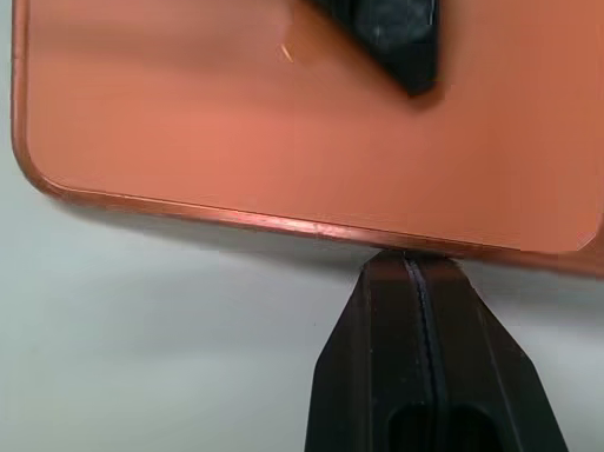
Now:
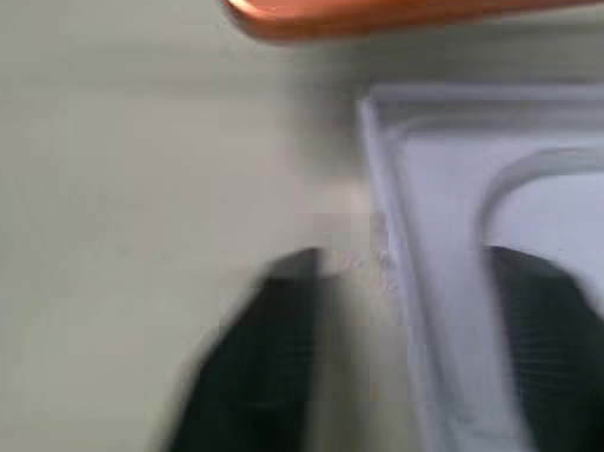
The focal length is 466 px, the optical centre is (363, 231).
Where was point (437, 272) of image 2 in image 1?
out of view
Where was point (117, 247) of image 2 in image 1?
out of view
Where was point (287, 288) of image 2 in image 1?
on the gripper
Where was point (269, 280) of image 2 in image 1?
on the gripper
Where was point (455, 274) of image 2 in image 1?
out of view
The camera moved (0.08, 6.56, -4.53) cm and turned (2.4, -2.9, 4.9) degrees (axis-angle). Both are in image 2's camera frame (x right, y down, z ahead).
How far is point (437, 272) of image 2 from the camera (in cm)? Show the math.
Match in image 1: out of view, so can't triangulate
Depth by eye ≈ 11.1 cm
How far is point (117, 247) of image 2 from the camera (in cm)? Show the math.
Match in image 1: out of view, so can't triangulate
Depth by eye ≈ 10.5 cm
